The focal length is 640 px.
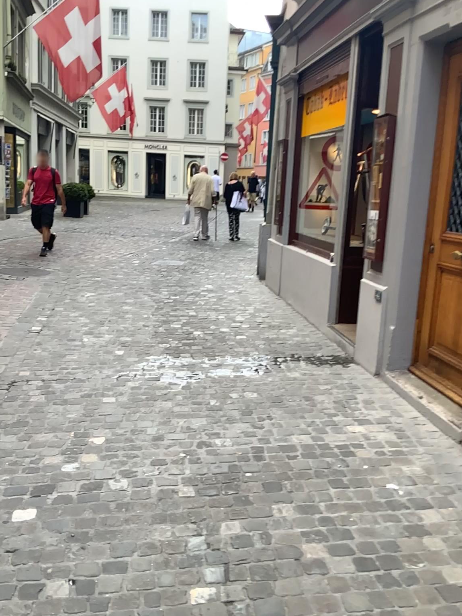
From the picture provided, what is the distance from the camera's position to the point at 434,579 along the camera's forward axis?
7.57 feet

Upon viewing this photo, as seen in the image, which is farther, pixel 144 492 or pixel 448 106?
pixel 448 106

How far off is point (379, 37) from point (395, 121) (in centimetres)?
79

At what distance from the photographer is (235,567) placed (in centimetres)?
236

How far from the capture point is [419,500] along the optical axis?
2854mm

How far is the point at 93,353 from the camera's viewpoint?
16.2 feet

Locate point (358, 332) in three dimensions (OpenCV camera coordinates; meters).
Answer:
(0.96, 0.19, 4.83)

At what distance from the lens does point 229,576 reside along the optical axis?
2.31 metres

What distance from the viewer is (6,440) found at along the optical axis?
3426 millimetres

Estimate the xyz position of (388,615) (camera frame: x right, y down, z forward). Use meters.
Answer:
(0.52, 1.02, 2.11)

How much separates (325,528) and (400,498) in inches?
18.0

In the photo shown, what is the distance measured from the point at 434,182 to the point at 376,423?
1684mm

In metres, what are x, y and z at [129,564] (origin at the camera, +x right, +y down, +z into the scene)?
(-0.38, 0.95, 2.37)

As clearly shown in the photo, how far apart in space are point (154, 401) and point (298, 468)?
47.5 inches

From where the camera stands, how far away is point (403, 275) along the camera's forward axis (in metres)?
4.44

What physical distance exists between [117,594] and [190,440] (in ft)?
4.33

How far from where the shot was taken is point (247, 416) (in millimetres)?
3837

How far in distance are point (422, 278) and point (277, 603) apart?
2816 mm

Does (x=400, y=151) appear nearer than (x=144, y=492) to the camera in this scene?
No

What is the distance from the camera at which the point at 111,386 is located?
14.0 ft
